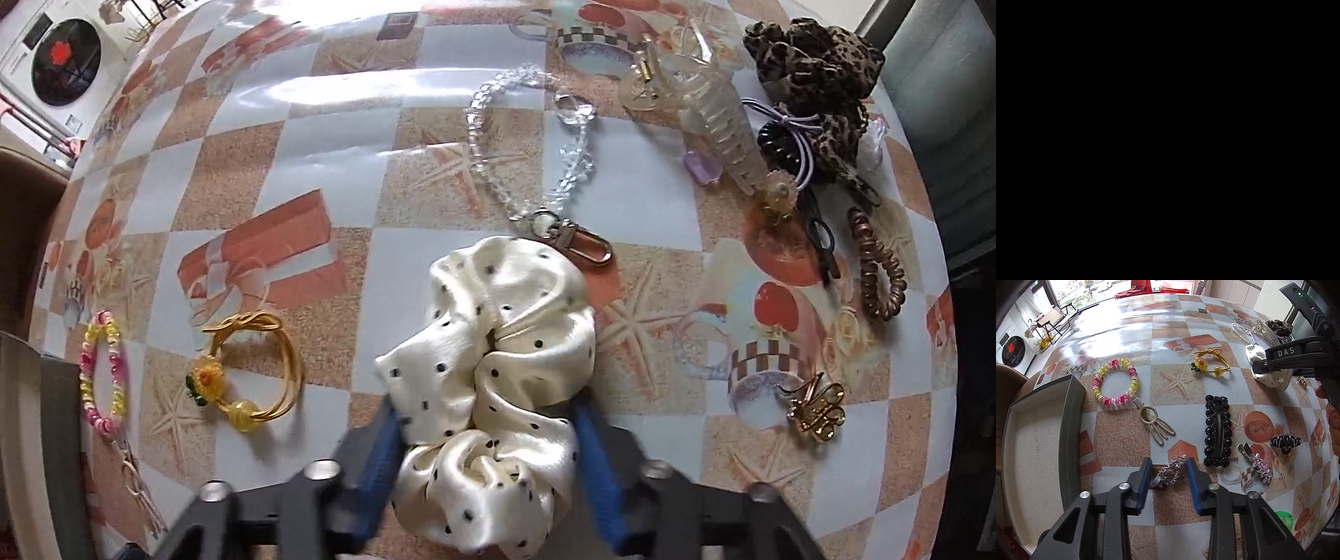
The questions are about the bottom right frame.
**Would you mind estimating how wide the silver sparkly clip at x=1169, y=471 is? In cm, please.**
About 1.9 centimetres.

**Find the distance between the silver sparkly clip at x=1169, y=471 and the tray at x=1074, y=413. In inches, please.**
About 4.9 inches, straight-line.

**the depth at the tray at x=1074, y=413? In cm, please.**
It's roughly 12.2 centimetres from the lens.

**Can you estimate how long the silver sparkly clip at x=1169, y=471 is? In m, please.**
Roughly 0.043 metres.

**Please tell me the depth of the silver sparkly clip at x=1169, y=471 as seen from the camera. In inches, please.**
About 4.7 inches.

